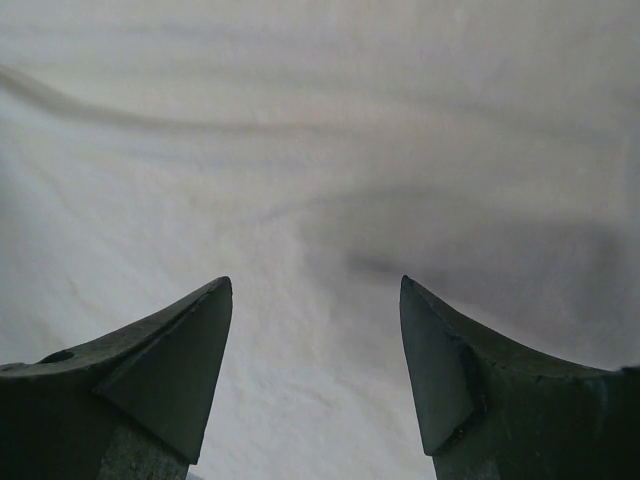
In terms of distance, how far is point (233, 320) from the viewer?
219 mm

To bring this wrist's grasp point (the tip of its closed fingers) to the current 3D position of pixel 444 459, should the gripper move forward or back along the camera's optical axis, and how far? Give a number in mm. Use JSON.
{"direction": "back", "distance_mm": 59}

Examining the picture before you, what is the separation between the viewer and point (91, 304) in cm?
28.0

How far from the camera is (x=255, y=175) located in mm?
179

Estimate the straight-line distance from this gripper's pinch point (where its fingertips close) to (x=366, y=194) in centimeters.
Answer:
4.2

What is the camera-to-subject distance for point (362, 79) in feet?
0.47

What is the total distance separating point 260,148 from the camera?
173mm

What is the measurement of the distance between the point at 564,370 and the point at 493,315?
0.307 feet

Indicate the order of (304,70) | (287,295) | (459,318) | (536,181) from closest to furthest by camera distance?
(459,318) < (536,181) < (304,70) < (287,295)

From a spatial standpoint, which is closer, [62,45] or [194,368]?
[194,368]

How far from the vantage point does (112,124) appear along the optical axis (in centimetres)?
20.8

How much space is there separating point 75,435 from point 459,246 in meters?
0.13

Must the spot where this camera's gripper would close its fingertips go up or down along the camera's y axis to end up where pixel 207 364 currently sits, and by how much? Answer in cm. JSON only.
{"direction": "down", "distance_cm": 2.0}

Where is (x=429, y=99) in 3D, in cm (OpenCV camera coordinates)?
(3.5, -4.8, 13.6)

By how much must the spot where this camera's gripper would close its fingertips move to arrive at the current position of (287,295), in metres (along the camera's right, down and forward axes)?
(-0.015, 0.010, 0.046)

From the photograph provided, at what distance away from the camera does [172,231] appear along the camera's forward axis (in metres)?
0.21

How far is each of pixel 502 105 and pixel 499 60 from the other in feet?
0.04

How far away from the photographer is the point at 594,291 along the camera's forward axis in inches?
5.26

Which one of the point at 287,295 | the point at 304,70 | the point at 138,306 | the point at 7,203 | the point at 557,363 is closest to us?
the point at 557,363

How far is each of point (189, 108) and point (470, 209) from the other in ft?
0.43

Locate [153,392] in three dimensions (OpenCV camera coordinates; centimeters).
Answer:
(-3.8, 3.3, 8.4)

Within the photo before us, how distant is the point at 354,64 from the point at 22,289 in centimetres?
33.5

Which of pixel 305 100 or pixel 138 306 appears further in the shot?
pixel 138 306

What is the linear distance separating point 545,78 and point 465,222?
53 mm

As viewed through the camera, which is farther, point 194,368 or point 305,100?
point 305,100

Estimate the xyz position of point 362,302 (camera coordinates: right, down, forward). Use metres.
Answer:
(0.015, 0.029, 0.177)

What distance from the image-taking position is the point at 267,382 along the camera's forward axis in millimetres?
225
